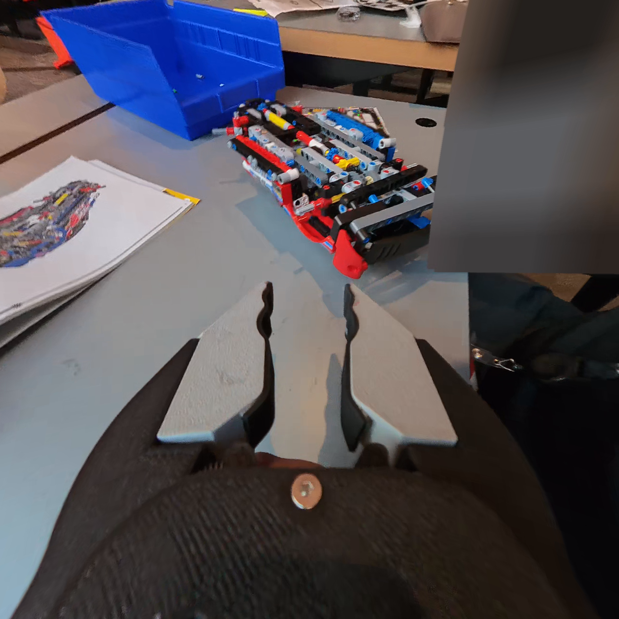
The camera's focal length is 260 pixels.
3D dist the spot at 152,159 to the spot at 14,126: 25.4 centimeters
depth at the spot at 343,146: 24.2 centimeters
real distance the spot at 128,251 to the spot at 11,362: 12.1 centimeters
